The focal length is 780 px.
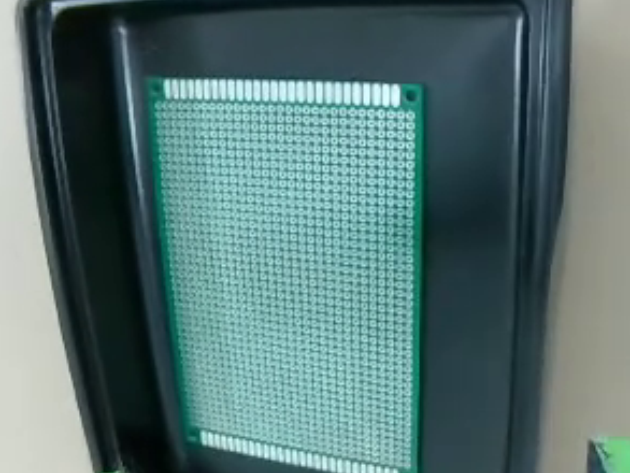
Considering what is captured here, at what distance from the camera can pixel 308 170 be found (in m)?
0.206

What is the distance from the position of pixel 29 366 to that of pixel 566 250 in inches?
7.81

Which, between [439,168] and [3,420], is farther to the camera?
[3,420]

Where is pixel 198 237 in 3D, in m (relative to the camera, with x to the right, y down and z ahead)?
(-0.034, 0.000, 0.225)

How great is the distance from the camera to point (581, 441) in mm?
201

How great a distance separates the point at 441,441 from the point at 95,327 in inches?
4.13

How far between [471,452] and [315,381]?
0.164 feet

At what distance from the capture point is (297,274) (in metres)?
0.216

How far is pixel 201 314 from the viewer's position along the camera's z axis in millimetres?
234

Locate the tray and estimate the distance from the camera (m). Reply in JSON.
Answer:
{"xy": [476, 299], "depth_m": 0.197}

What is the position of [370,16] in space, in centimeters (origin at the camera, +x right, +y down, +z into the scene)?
(1.3, -5.4, 18.6)

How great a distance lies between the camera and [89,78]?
8.14 inches

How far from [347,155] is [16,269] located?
13.5 centimetres

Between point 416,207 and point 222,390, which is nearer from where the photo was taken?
point 416,207

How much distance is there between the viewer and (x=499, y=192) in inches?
7.34

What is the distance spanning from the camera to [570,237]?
186 millimetres

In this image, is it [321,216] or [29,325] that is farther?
[29,325]

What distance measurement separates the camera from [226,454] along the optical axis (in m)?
0.249
